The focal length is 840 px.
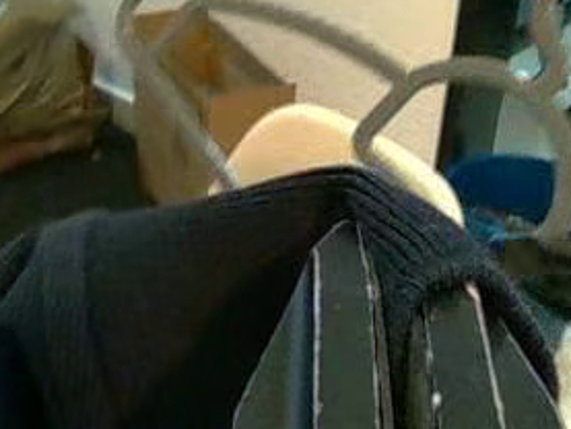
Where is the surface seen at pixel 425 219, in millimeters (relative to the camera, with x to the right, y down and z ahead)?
(16, 0, 94)

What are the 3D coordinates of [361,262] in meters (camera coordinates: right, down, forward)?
(0.008, 0.005, 0.086)

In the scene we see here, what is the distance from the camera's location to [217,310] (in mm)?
111

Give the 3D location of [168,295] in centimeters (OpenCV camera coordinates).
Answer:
(-1.6, 1.1, 11.5)

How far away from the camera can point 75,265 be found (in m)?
0.121

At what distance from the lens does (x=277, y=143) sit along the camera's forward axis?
26.36 inches

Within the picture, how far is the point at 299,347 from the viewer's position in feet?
0.251

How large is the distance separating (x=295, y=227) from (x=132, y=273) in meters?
0.026

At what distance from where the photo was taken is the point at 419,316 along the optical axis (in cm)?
8.1

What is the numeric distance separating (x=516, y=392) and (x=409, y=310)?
13 mm

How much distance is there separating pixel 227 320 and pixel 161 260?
0.013m

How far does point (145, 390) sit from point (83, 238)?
0.024 metres

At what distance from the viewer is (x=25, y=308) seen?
4.79 inches

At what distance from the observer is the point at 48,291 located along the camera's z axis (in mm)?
121

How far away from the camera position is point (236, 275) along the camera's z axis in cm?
11.0

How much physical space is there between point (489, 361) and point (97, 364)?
0.062 metres

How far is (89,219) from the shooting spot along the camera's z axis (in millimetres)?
126
